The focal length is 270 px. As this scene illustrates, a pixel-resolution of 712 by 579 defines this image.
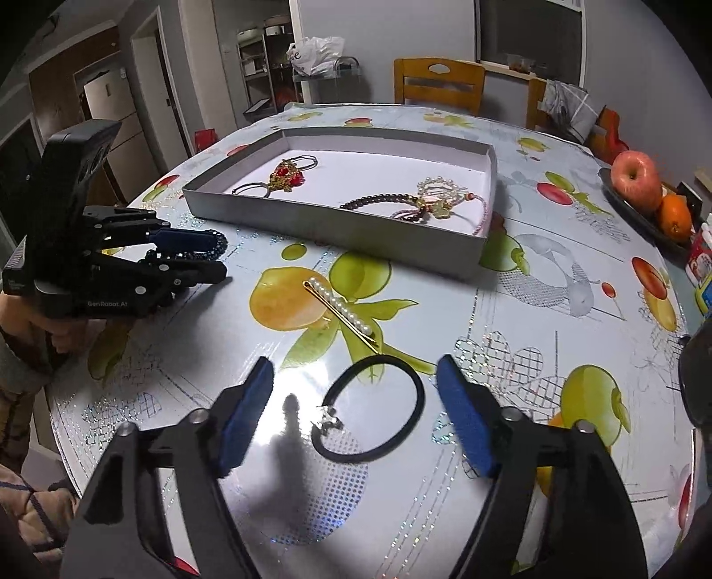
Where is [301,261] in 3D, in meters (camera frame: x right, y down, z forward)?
(-0.037, -0.023, 0.197)

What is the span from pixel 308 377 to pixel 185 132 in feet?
9.667

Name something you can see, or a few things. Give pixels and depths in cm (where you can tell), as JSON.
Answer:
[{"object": "orange", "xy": [673, 216]}, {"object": "apple", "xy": [634, 177]}, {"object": "pearl hair clip", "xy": [342, 314], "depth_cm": 16.1}, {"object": "grey tray", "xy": [334, 227], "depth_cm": 18.6}, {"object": "black hair tie", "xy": [369, 411]}]

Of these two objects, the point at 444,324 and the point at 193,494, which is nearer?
the point at 193,494

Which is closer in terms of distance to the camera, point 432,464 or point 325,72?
point 432,464

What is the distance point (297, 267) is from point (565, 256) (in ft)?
0.721

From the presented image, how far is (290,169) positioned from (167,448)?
299 millimetres

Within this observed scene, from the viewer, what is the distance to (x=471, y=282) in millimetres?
170

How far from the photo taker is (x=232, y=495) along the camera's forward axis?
0.094m

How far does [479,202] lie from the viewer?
0.228 m

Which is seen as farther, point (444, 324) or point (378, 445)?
point (444, 324)

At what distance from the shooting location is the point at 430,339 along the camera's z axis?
14.5cm

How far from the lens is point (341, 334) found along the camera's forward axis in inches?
6.01

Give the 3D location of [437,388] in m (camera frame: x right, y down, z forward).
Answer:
(0.038, 0.043, 0.115)

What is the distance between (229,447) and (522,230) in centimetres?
25.3

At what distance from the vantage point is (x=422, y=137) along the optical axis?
11.01 inches

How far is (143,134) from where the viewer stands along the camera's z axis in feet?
7.040

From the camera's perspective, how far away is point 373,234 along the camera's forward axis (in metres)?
0.175
